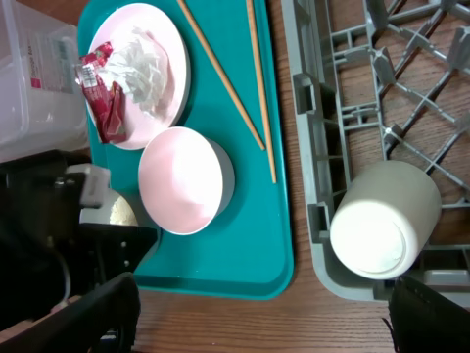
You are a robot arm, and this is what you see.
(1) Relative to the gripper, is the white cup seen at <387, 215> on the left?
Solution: no
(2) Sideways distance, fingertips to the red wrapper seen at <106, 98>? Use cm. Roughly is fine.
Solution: left: 22 centimetres
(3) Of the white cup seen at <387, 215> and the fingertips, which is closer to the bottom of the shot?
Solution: the fingertips
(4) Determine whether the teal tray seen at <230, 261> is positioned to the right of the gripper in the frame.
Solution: no
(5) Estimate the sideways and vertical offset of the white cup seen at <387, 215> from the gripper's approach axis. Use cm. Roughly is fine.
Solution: right: 8 centimetres and down: 3 centimetres
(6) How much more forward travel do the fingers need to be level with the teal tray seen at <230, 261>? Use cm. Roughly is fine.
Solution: 23 centimetres
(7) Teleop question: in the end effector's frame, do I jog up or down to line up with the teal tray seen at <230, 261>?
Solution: down
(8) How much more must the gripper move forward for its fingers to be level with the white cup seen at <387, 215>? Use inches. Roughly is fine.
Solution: 4 inches
